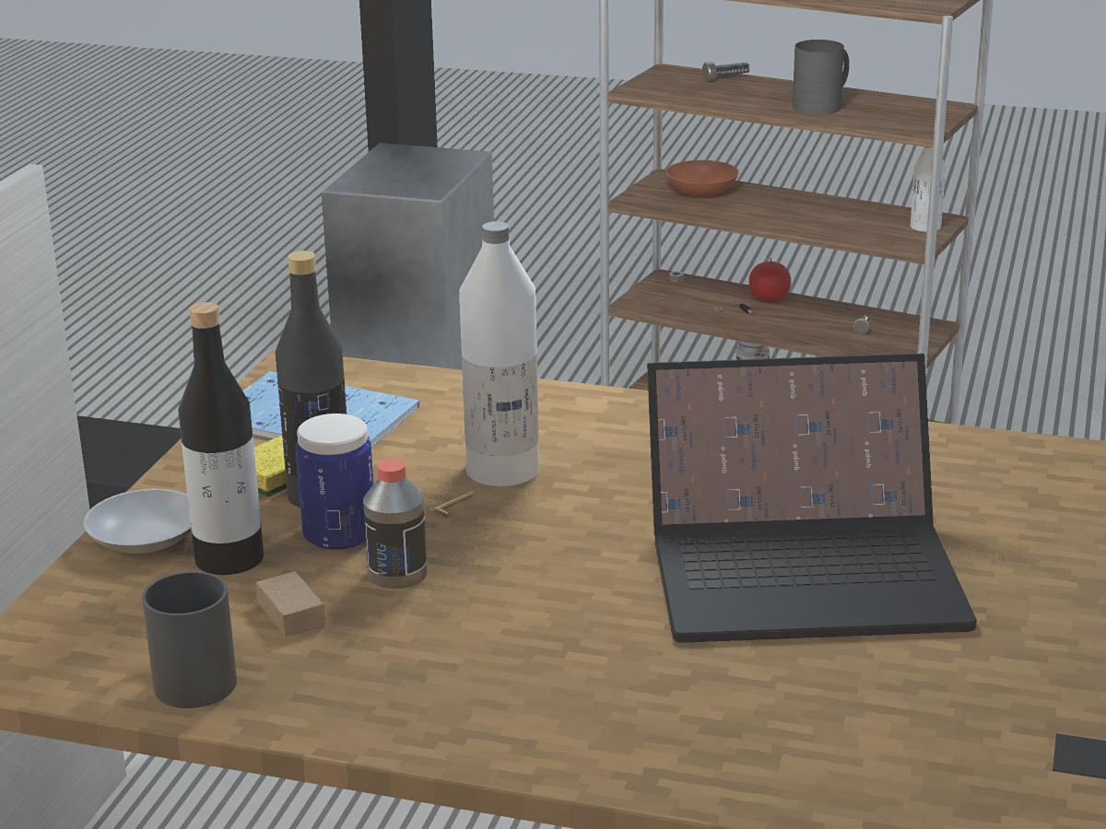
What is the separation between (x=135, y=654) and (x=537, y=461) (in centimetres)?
56.2

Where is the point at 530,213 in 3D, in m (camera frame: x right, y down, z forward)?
(-0.063, -0.566, 5.423)

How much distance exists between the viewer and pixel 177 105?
252.32 inches

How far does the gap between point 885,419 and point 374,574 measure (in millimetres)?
597

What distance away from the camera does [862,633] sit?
6.485ft

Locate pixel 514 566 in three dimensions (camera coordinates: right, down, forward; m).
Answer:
(-0.042, 0.167, 2.116)

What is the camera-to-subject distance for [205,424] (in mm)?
2029

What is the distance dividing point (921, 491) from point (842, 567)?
0.155 metres

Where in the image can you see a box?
(290, 603)

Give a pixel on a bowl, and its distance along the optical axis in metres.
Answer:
[140, 520], 2.213 metres

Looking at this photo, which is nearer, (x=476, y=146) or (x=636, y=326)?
(x=636, y=326)

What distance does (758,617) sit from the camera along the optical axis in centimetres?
199.2

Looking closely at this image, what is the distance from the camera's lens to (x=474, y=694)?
6.217 ft

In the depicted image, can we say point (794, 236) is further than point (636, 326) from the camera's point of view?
No

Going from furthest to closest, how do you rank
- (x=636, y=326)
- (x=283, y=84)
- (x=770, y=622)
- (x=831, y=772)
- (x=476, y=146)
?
1. (x=283, y=84)
2. (x=476, y=146)
3. (x=636, y=326)
4. (x=770, y=622)
5. (x=831, y=772)

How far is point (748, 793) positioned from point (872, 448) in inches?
21.69

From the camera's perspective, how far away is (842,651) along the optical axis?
1.954 m

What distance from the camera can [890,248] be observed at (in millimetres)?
3367

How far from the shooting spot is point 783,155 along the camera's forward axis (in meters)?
5.848
